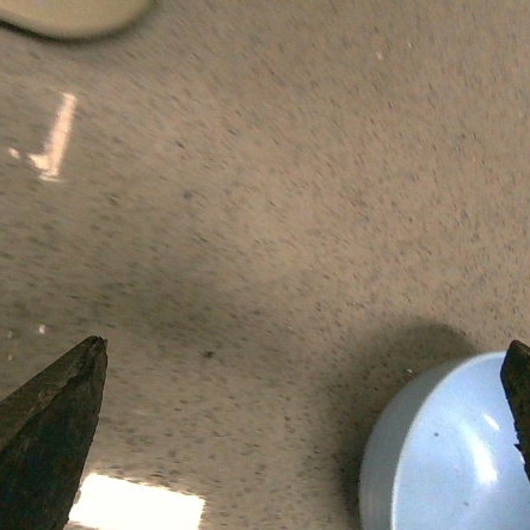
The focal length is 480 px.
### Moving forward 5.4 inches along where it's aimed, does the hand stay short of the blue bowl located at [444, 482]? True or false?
False.

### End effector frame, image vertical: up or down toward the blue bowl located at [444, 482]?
Down.

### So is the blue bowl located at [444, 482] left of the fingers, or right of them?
Right.

